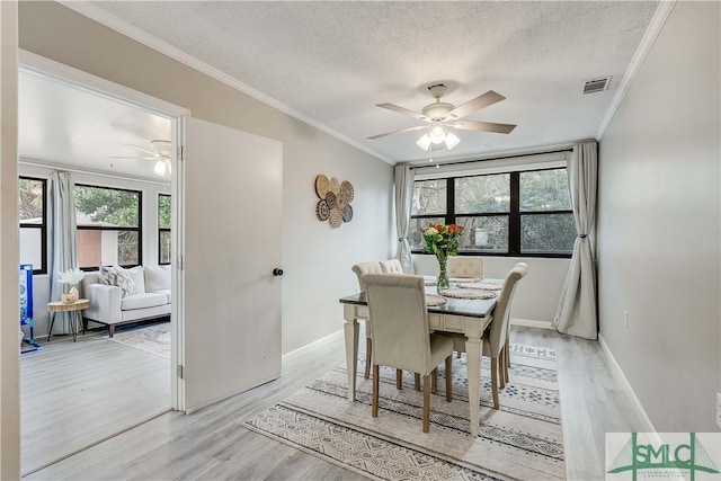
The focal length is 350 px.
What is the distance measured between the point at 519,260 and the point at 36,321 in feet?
20.9

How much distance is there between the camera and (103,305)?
440cm

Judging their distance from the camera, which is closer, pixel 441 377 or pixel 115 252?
pixel 441 377

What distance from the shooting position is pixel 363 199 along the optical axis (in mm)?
4719

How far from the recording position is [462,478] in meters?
1.74

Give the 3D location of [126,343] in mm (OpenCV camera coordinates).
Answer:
(-2774, 1217, 4098)

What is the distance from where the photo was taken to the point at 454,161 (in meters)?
5.18

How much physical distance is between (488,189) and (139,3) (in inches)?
177

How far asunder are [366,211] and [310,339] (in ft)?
6.39

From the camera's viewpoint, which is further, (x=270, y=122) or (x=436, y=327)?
(x=270, y=122)

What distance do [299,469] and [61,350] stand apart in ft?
11.8

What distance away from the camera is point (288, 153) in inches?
133

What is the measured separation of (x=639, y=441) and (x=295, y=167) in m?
3.32

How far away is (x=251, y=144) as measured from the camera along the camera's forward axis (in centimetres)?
278

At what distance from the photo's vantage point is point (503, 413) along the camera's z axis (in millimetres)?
2367

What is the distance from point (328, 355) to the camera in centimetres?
354

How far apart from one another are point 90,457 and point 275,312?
4.76 feet

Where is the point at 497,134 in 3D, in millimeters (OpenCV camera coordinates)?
(1601, -1239, 4039)

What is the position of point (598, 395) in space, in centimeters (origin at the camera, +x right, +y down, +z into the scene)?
(180, 117, 260)

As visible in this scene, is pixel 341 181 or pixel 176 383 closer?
pixel 176 383

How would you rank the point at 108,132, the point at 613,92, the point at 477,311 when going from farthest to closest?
the point at 108,132 → the point at 613,92 → the point at 477,311

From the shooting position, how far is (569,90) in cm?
292

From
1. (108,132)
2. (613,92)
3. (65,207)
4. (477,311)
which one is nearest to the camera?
(477,311)
